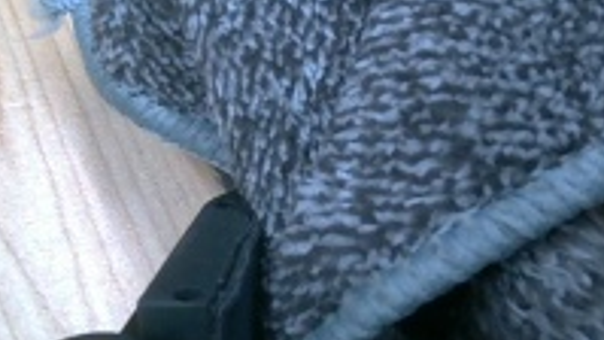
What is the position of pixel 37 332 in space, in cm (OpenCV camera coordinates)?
(-4.4, 2.8, 11.7)

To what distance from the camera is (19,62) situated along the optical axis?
143 millimetres

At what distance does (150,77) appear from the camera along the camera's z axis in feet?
0.343

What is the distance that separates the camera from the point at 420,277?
7.1cm

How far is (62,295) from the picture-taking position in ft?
0.391

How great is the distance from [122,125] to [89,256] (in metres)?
0.026

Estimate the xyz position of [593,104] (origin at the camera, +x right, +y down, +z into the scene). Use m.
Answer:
(0.035, -0.008, 0.076)

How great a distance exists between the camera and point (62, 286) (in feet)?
0.394

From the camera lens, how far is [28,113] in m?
0.137

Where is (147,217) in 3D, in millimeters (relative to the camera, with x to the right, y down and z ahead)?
(-27, 9, 123)

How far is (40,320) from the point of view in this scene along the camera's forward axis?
0.118 metres

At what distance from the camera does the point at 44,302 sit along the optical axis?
11.9cm

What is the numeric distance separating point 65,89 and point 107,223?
32mm

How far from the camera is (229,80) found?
0.091 meters

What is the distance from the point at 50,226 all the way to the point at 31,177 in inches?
0.45
